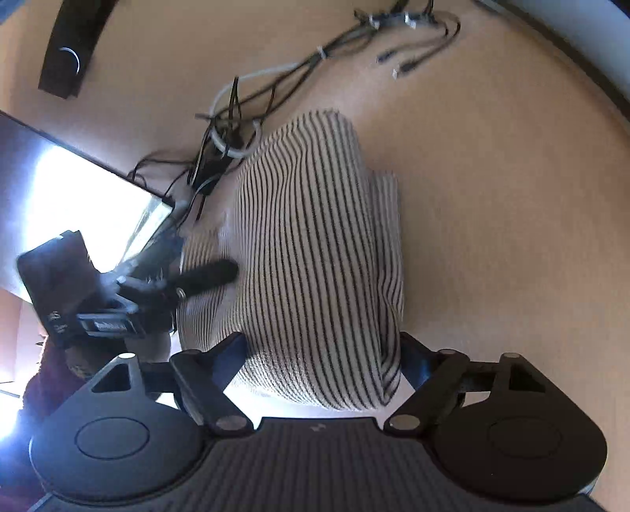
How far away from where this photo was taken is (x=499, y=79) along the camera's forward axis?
15.0 centimetres

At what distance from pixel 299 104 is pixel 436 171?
0.238m

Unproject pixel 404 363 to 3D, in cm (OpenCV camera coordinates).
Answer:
(3.2, 4.0, 10.4)

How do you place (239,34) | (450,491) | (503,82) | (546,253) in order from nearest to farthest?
1. (450,491)
2. (546,253)
3. (503,82)
4. (239,34)

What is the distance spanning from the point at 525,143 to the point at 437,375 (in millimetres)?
149

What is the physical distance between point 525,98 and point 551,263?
0.115m

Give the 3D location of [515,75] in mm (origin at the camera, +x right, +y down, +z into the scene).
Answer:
(140, -133, 141)

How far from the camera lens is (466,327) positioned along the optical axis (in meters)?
0.136

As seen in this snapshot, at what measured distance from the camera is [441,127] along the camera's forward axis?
0.179 metres

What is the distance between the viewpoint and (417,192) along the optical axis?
18.1cm

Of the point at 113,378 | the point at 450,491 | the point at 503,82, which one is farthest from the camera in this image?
the point at 503,82

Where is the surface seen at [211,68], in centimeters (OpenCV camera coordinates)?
(-16.0, -27.6, 33.0)

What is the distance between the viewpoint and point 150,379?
0.231 feet

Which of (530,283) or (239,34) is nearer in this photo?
(530,283)

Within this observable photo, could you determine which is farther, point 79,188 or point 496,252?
point 79,188

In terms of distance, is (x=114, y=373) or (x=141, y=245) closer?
(x=114, y=373)

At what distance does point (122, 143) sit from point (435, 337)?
0.554 metres

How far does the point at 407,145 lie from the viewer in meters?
0.196

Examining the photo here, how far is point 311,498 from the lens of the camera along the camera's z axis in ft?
0.112

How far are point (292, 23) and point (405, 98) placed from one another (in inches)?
8.82

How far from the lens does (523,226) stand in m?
0.126

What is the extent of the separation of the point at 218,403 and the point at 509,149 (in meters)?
0.189

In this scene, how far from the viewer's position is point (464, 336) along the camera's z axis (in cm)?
13.5
